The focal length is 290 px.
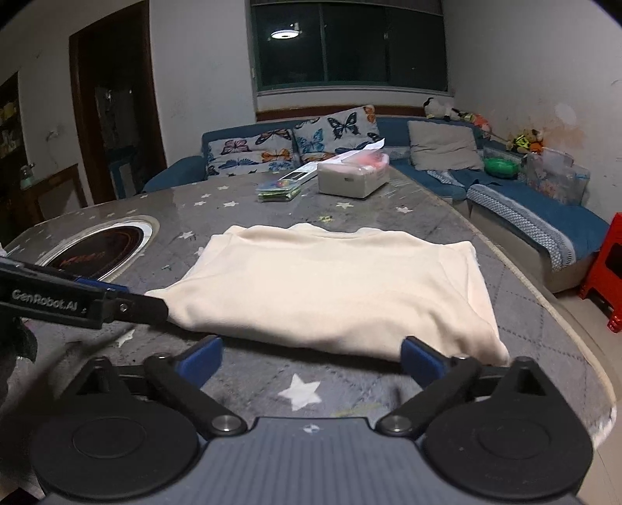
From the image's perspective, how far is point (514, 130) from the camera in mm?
1731

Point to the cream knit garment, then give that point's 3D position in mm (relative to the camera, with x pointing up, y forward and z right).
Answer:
(338, 288), at (-14, 213, 21)

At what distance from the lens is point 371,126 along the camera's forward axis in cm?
188.5

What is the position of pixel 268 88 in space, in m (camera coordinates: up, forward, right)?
(1.761, 2.402, -0.413)

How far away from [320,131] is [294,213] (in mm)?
1713

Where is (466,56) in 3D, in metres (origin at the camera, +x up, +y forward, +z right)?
(2.127, 1.987, 1.564)

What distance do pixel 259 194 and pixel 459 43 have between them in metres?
3.13

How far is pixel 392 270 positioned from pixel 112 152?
3644mm

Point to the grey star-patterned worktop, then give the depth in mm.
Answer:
[303,389], 168 mm

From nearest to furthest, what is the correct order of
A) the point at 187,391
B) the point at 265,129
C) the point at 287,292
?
the point at 187,391 → the point at 287,292 → the point at 265,129

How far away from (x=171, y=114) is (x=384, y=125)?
1.67m

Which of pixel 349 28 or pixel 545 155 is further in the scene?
pixel 349 28

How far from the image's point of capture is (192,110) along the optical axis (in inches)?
73.66

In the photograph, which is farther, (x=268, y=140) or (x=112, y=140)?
(x=112, y=140)

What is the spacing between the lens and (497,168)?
1.63 meters

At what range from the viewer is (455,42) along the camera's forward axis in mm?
2046

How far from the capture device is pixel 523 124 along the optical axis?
1.61 metres

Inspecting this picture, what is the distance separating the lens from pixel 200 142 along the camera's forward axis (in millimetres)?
2011

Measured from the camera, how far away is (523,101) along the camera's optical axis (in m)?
1.51
